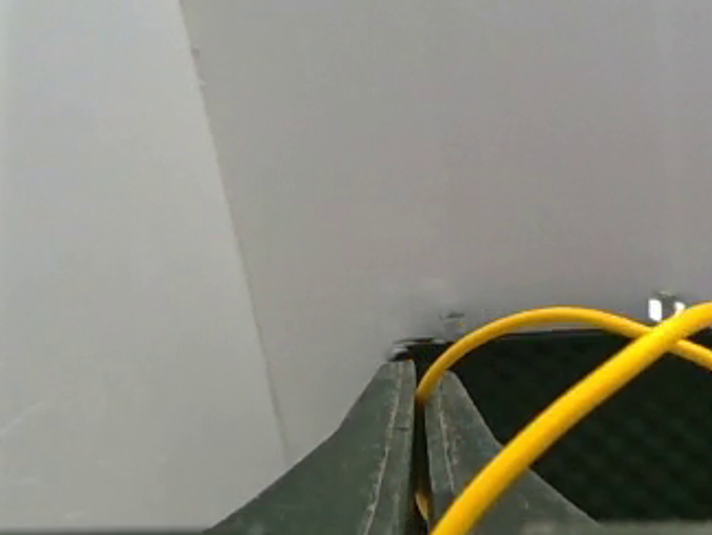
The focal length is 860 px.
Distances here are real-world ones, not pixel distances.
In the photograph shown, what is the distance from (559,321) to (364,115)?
0.784ft

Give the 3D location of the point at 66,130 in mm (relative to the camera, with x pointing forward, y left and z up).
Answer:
(587, 190, 90)

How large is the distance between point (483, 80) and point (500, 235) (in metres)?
0.13

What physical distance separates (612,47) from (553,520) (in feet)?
2.08

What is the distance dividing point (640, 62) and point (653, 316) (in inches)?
8.12

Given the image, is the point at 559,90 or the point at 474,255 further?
the point at 474,255

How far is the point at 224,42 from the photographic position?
0.73 m

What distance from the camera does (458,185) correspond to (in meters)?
0.72

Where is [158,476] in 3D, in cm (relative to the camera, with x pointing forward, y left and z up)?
(66.3, 14.8, -15.9)

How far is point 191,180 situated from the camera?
726 millimetres

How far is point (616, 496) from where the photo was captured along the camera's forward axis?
736 mm

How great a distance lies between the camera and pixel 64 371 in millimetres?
571

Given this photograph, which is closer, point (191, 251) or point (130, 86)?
point (130, 86)

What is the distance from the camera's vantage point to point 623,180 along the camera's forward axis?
0.69 metres

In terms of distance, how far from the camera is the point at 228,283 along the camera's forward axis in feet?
2.54

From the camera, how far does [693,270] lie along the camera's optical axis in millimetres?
695

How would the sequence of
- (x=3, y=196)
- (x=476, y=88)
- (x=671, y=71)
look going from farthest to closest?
(x=476, y=88) → (x=671, y=71) → (x=3, y=196)

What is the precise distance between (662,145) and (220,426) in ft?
1.43

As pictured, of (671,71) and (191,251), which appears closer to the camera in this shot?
(671,71)

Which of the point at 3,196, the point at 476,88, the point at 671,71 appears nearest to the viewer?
the point at 3,196

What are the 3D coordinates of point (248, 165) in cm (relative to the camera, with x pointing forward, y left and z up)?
(76.3, 9.2, 8.9)

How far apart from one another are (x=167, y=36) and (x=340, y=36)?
0.452ft

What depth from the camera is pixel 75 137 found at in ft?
1.96
